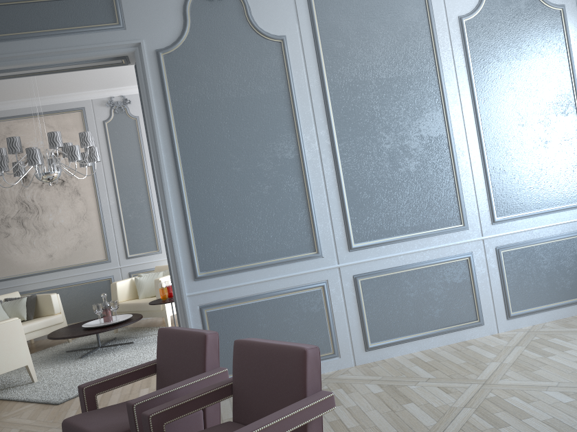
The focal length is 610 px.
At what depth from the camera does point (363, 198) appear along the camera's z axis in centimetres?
397

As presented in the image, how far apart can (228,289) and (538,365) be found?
186cm

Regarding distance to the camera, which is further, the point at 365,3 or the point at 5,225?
the point at 5,225

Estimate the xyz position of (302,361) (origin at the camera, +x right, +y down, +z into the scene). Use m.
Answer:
(0.05, 0.51, 2.13)

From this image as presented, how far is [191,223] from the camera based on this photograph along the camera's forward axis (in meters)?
3.78

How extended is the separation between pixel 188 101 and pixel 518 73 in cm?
226

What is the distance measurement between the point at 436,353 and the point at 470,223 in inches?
35.5

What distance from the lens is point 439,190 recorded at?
13.3ft

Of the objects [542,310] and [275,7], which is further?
[542,310]

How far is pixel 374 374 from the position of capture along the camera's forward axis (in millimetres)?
3723

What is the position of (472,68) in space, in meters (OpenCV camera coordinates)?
(1.25, -1.01, 4.10)

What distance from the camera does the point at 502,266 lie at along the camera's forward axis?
4130 millimetres

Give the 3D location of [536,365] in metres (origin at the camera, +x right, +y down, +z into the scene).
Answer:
(1.38, 0.84, 3.37)

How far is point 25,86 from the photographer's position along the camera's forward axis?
642 centimetres

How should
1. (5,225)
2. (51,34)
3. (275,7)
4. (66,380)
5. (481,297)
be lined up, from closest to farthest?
(51,34) < (275,7) < (481,297) < (66,380) < (5,225)

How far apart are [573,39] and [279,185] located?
7.73 ft

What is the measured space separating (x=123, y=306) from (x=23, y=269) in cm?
144

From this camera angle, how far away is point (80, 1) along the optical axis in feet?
12.0

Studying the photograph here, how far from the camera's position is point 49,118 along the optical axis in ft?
23.3

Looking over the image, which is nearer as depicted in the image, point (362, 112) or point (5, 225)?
point (362, 112)

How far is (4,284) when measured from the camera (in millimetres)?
7031

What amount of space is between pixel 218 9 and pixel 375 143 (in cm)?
131

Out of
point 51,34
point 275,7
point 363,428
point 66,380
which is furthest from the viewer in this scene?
point 66,380
